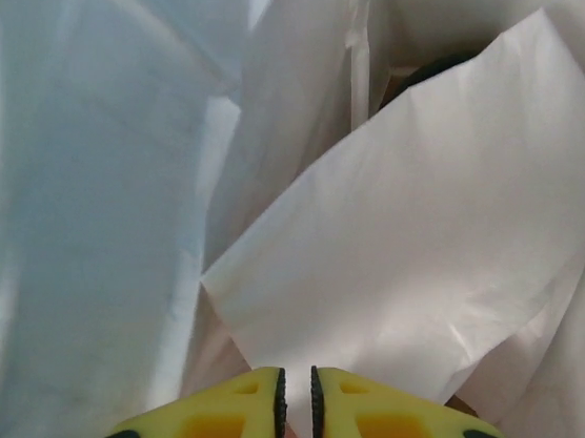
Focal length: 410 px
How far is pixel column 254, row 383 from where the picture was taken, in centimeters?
8.0 centimeters.

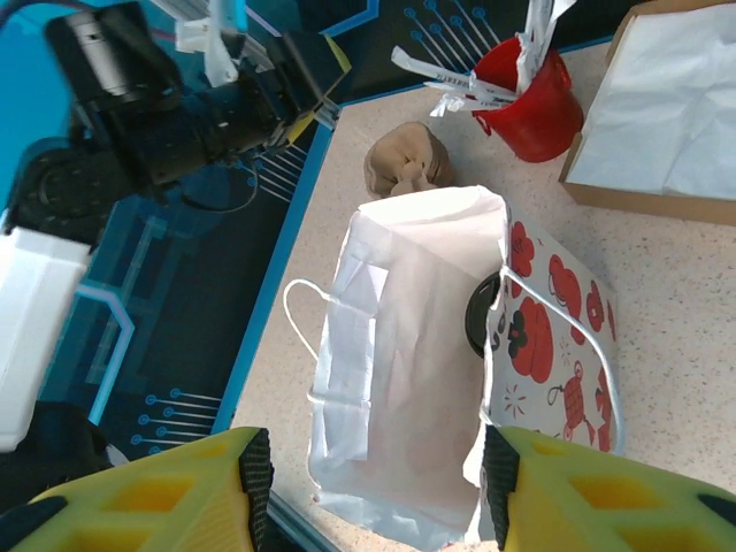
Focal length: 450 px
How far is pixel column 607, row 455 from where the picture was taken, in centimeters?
7.4 centimeters.

